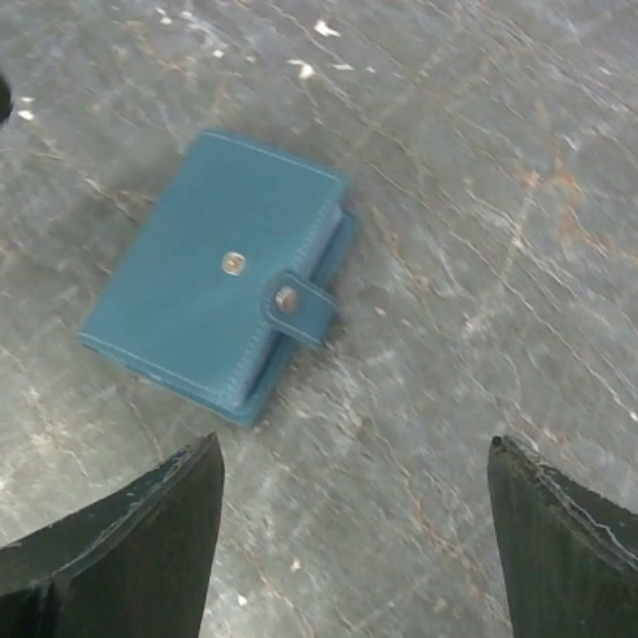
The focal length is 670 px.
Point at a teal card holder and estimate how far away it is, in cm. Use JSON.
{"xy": [210, 297], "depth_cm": 25.6}
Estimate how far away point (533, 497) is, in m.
0.111
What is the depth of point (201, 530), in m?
0.126
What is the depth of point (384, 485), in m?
0.269
